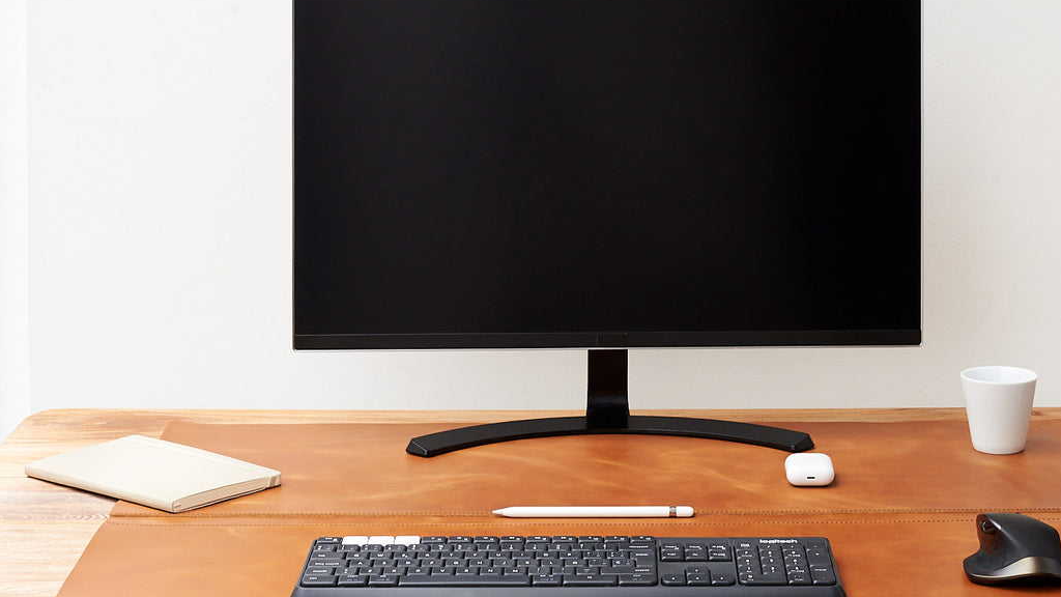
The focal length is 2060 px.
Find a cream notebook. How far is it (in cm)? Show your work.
Location: (155, 474)
Opposite edges: (26, 466), (278, 480)
Size in the image = √((278 - 26)² + (480 - 466)²) = 252 px
Actual size ≈ 22.8 cm
Depth = focal length · actual size / size in the image = 2060 · 22.8 / 252 = 186.4 cm
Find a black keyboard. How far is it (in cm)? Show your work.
Location: (565, 569)
Opposite edges: (302, 574), (833, 569)
Size in the image = √((833 - 302)² + (574 - 569)²) = 531 px
Actual size ≈ 42.4 cm
Depth = focal length · actual size / size in the image = 2060 · 42.4 / 531 = 164.5 cm
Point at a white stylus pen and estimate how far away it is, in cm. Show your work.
Location: (595, 512)
Opposite edges: (493, 512), (692, 512)
Size in the image = 692 - 493 = 199 px
Actual size ≈ 17.3 cm
Depth = focal length · actual size / size in the image = 2060 · 17.3 / 199 = 179.1 cm
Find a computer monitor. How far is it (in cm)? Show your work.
Location: (608, 170)
Opposite edges: (294, 175), (916, 170)
Size in the image = √((916 - 294)² + (175 - 170)²) = 622 px
Actual size ≈ 59.5 cm
Depth = focal length · actual size / size in the image = 2060 · 59.5 / 622 = 197.1 cm
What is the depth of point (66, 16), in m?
2.199
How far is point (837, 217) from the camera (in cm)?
198.7
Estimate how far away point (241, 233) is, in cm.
222.9
